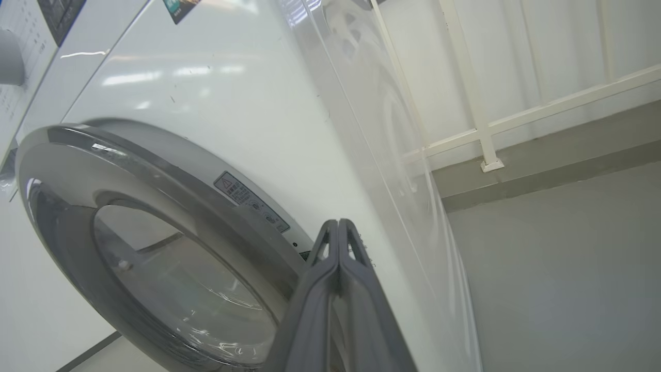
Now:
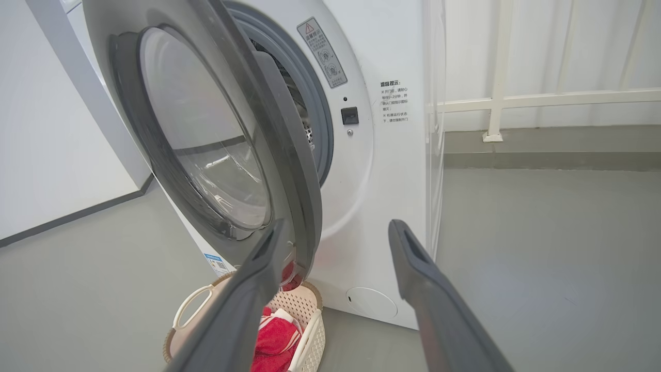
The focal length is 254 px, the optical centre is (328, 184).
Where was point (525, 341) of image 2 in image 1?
out of view
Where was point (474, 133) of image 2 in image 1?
[471, 164]
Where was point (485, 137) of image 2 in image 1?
[484, 167]
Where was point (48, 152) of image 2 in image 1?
[51, 292]
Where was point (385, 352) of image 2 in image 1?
out of view
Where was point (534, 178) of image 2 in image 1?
[554, 198]
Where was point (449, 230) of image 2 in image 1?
[481, 293]
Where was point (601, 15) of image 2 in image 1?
[559, 19]
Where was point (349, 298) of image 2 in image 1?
out of view
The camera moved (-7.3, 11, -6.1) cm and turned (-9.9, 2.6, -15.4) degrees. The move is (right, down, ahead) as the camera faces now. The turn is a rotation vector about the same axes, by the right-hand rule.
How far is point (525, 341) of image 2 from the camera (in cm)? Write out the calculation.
In image 1: out of view, so can't triangulate
Depth: about 44.2 cm
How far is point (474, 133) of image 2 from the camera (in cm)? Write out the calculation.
In image 1: (471, 164)
Lens distortion: small
Without the rotation = (471, 164) rotated by (9.9, -2.6, 15.4) degrees = (464, 158)
Parallax in y = 158 - 133 = 25 px
Pixels from centre = 158 - 184 = -26 px
Depth = (focal length * move down - pixels from centre * move ahead) / parallax = (254 * 11 - (-26) * (-6.1)) / 25 = (2794 - 158.6) / 25 = 2635.4 / 25 = 105.4 cm
